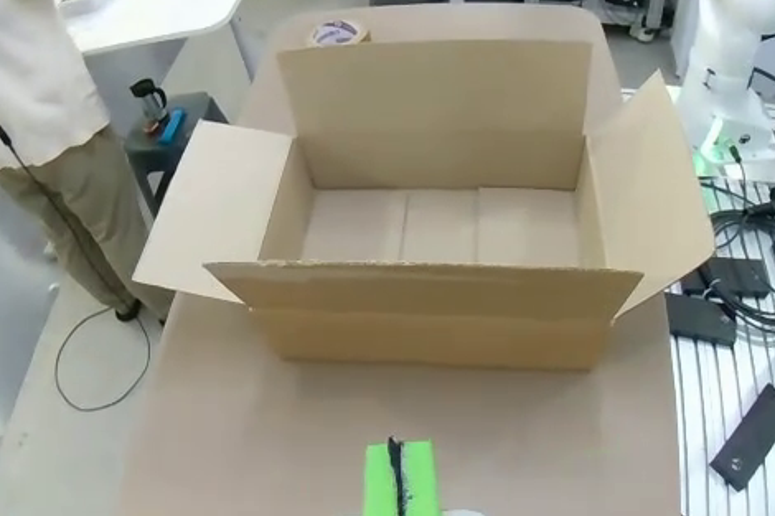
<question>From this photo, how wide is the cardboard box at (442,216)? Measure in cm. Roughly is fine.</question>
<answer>Looks like 34 cm.</answer>
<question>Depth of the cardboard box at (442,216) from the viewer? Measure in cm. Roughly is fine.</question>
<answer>About 73 cm from the camera.</answer>
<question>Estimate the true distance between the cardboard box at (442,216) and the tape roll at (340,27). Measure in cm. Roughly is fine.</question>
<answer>About 45 cm apart.</answer>
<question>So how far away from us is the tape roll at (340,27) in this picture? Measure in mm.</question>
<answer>It's about 951 mm away.</answer>
